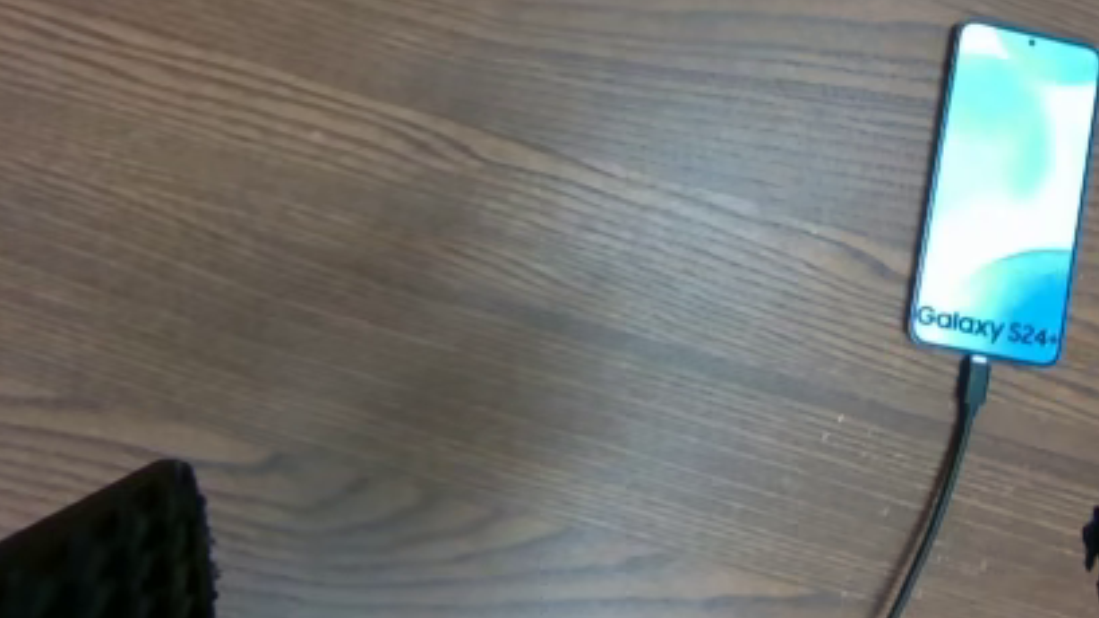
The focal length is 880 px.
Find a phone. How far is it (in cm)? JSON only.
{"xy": [1006, 200], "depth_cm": 41.4}
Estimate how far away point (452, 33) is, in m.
0.401
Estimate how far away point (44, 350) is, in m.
0.376
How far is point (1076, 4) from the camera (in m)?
0.432
